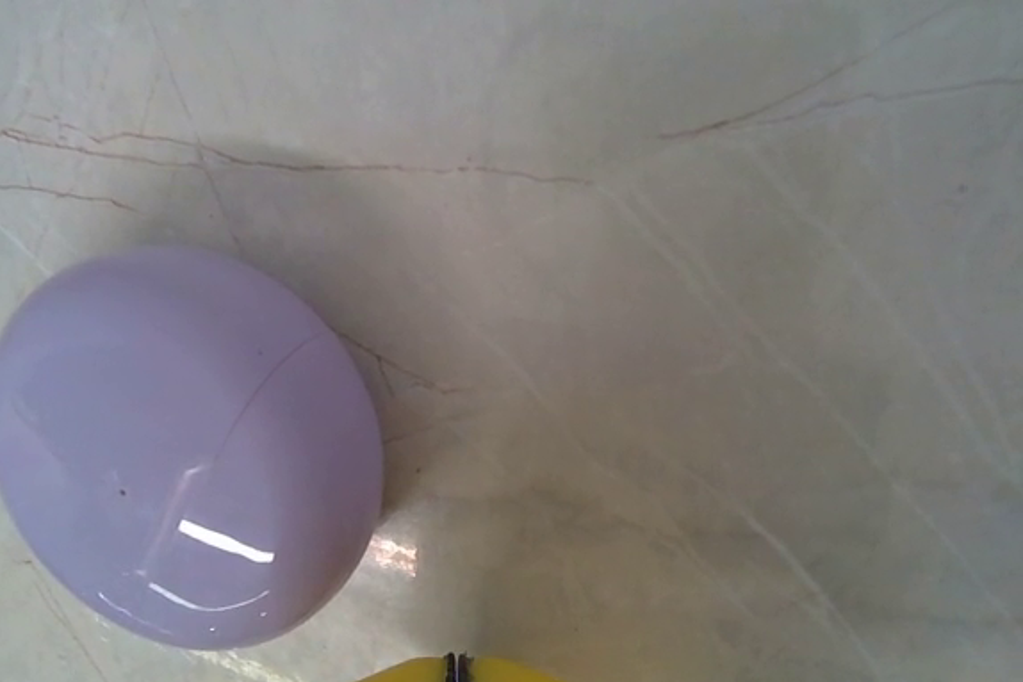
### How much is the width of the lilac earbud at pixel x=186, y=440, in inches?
About 1.8 inches, judging by the image.

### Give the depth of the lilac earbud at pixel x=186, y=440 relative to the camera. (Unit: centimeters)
The camera is 7.1 centimeters from the lilac earbud at pixel x=186, y=440.

